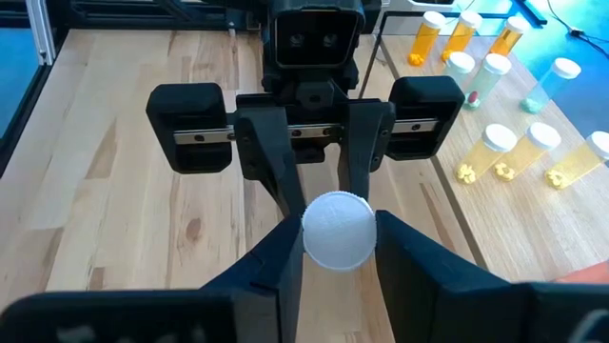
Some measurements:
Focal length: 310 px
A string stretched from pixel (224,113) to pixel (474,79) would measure thirty centimetres.
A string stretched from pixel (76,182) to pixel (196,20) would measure thirty-nine centimetres.
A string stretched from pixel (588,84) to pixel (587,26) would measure eighty-five centimetres.
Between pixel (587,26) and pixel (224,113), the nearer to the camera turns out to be pixel (224,113).
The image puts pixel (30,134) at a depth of forty-four centimetres.
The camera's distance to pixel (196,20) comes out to sixty-two centimetres.
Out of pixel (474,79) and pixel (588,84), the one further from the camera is pixel (588,84).
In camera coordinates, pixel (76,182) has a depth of forty-one centimetres.
